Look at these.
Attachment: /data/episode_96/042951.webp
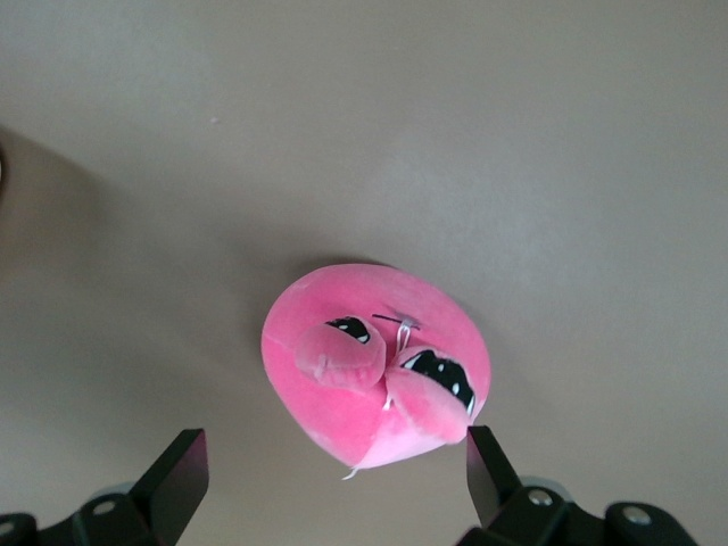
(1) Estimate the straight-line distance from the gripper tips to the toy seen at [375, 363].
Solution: I'd put it at 8.0 centimeters.
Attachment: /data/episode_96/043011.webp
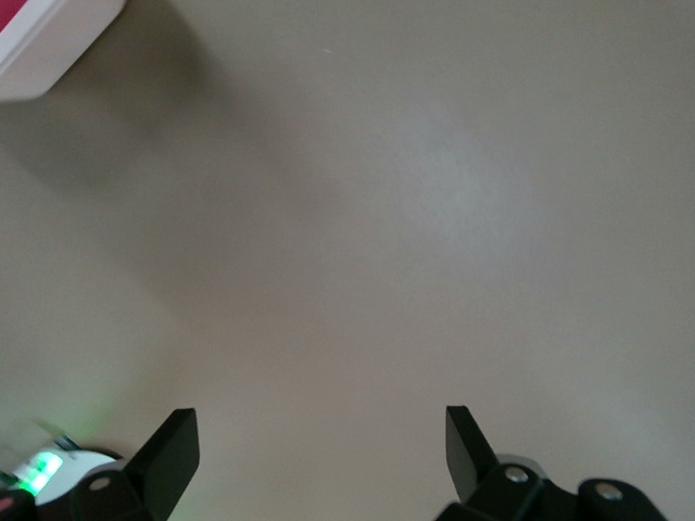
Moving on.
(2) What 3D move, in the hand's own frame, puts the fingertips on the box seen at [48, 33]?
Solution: 23.3 centimeters left, 22.5 centimeters up and 20.5 centimeters forward, relative to the hand.
